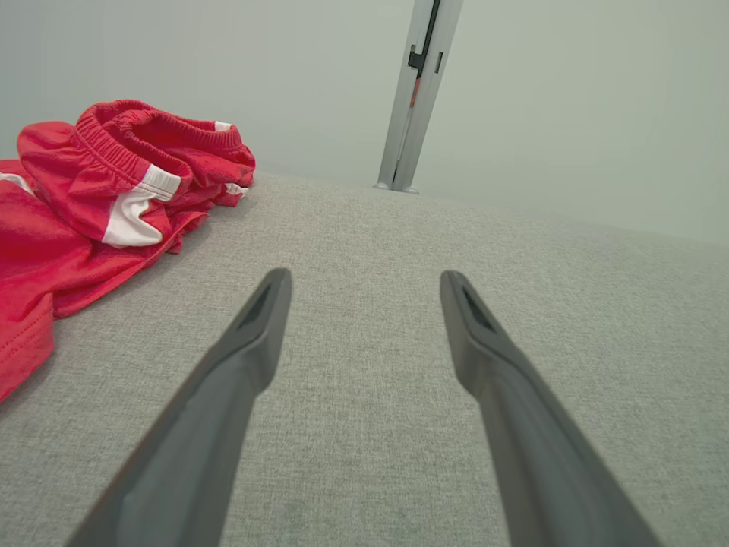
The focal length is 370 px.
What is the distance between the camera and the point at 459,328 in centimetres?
8.9

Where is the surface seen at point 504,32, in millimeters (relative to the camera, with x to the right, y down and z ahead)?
(246, -423, 629)

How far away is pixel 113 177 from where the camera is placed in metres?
0.23

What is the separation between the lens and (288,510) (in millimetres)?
164

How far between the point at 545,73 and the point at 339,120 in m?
0.39

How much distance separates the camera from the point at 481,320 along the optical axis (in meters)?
0.09

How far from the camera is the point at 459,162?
2.527ft

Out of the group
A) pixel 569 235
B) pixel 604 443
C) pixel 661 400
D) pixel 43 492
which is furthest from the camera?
pixel 569 235

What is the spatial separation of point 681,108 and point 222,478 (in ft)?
3.34

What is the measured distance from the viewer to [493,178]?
0.80m

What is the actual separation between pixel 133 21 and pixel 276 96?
257 mm

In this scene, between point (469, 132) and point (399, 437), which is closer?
point (399, 437)

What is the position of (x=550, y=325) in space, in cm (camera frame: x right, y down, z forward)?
(14.1, 3.9, 28.3)

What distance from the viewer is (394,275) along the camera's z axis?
0.980ft

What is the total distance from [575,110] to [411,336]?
710 millimetres

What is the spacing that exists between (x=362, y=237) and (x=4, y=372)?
254 mm

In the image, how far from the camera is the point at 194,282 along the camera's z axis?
25.5 centimetres

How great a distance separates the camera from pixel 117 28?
57.9 centimetres

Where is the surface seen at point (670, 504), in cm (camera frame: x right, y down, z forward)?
(16.3, 12.3, 19.5)

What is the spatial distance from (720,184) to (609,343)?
2.960 ft

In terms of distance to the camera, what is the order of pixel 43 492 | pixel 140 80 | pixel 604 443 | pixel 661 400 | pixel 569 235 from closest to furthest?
pixel 43 492
pixel 604 443
pixel 661 400
pixel 569 235
pixel 140 80

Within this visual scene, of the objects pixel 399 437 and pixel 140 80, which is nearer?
pixel 399 437

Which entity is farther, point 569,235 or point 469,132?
point 469,132
